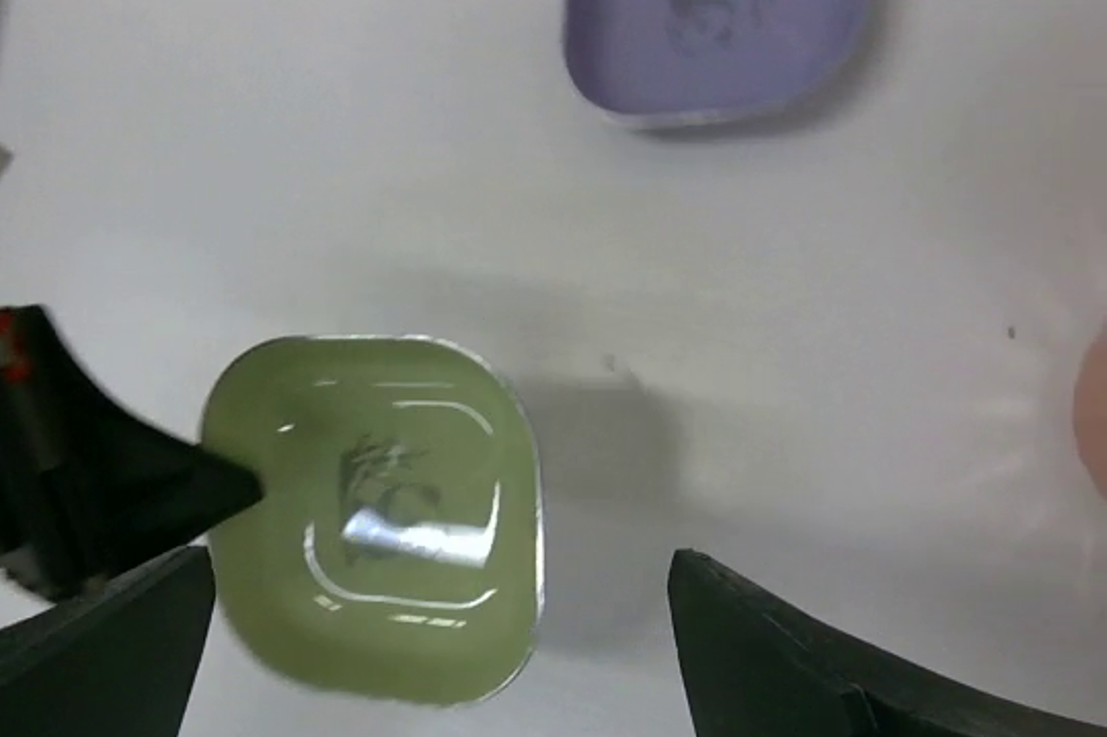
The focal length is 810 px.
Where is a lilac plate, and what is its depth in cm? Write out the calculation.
Position in the image: (662, 50)
Endpoints: (565, 52), (851, 52)
Span in the image = 851 - 565 = 286 px
Real span ≈ 14.2 cm
Depth = focal length · real span / span in the image = 810 · 14.2 / 286 = 40.2 cm
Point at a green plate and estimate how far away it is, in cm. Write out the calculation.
Position in the image: (383, 567)
Endpoints: (371, 339), (371, 694)
Span in the image = 694 - 339 = 355 px
Real span ≈ 14.3 cm
Depth = focal length · real span / span in the image = 810 · 14.3 / 355 = 32.6 cm
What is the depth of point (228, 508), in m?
0.323
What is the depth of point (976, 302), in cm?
37.6
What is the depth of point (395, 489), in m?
0.344
